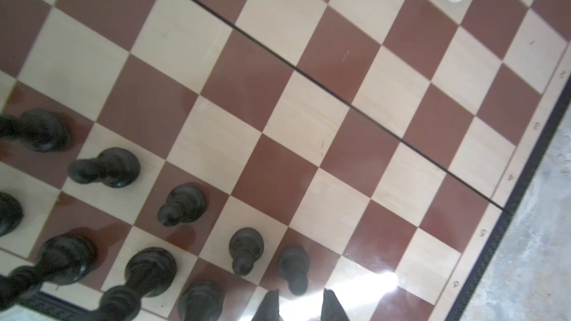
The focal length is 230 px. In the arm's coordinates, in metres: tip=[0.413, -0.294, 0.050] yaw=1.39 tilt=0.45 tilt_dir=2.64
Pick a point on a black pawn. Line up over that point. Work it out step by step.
Black pawn: pixel (294, 267)
Going straight down, the gripper lands at: (294, 289)
Error right in the image ≈ 0.001 m
Error up in the image ≈ 0.008 m
Image right, in the arm's axes = (cos(yaw), sin(yaw)) = (cos(1.39), sin(1.39)) = (0.180, 0.984)
Image up, in the arm's axes = (-sin(yaw), cos(yaw)) = (-0.984, 0.180)
Move = error right * image right + error up * image up = 0.001 * (0.180, 0.984) + 0.008 * (-0.984, 0.180) = (-0.008, 0.002) m
Goal = tip + move = (0.413, -0.294) + (-0.008, 0.002) = (0.405, -0.292) m
Distance to move = sqrt((-0.008)^2 + 0.002^2) = 0.008 m
Lined up before moving (within 0.02 m)? 0.008 < 0.02, so yes
